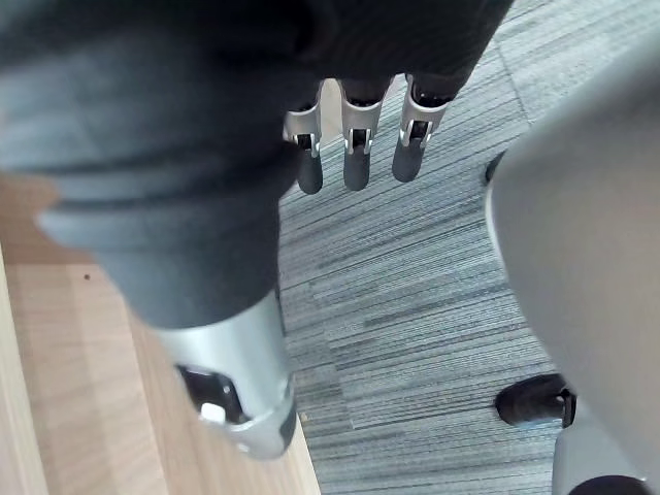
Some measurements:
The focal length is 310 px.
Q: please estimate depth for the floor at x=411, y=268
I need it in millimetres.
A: The depth is 592mm.
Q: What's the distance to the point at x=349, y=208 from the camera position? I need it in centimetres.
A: Looks like 64.4cm.
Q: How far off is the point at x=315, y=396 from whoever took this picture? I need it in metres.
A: About 0.666m from the camera.
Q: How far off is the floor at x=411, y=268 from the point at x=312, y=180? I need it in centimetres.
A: They're about 46.6cm apart.
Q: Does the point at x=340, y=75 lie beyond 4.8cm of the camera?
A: Yes
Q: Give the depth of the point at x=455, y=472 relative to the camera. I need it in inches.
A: 21.9in.
